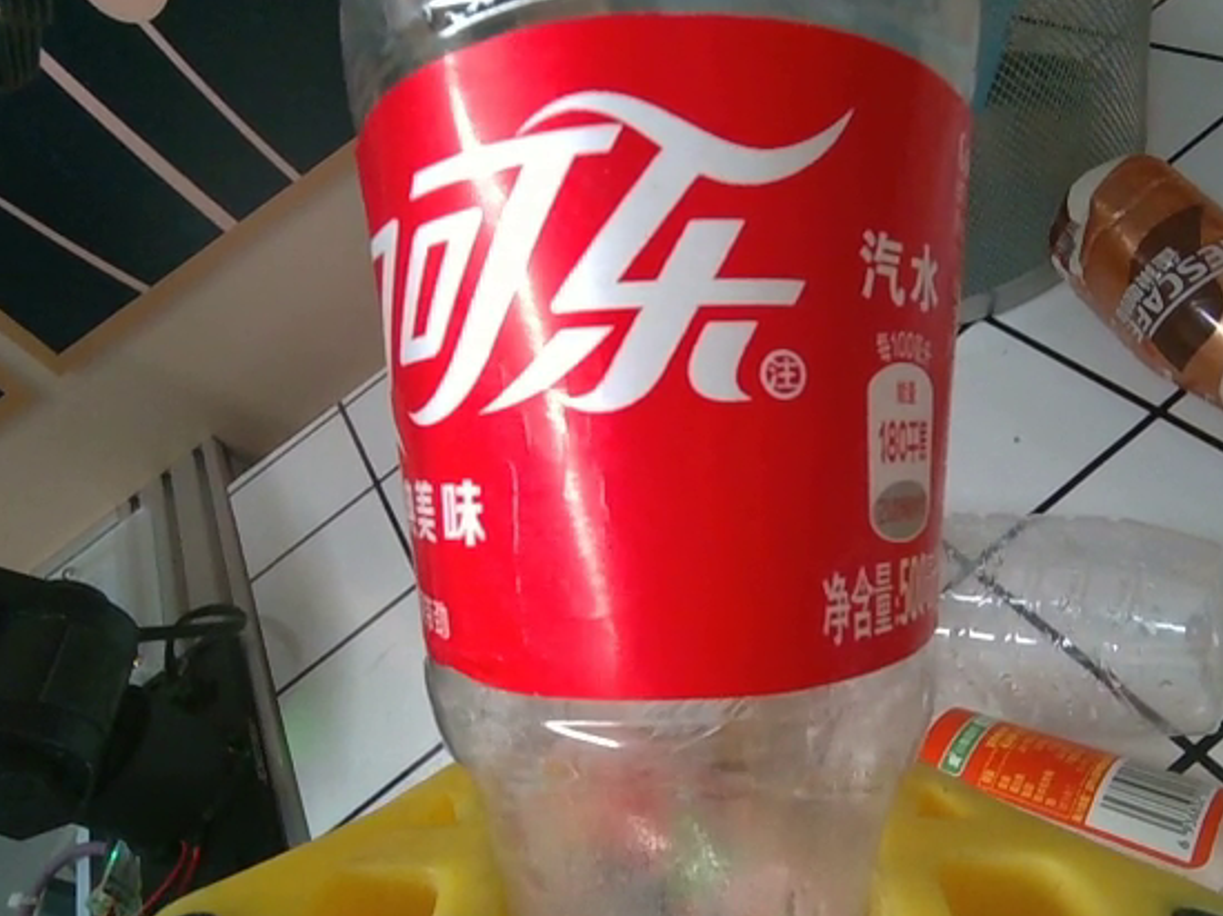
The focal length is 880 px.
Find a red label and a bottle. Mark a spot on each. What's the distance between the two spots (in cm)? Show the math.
Red label: at (663, 236), depth: about 6.0 cm
Bottle: at (663, 185), depth: about 5.9 cm
Difference in the image plane: about 0.3 cm
Depth difference = 6.0 - 5.9 = 0.1 cm
Total distance = sqrt(difference in the image plane^2 + depth difference^2) = sqrt(0.3^2 + 0.1^2) = 0.3 cm
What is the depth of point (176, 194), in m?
0.569
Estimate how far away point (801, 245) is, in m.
0.061
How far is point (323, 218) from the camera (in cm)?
62.1
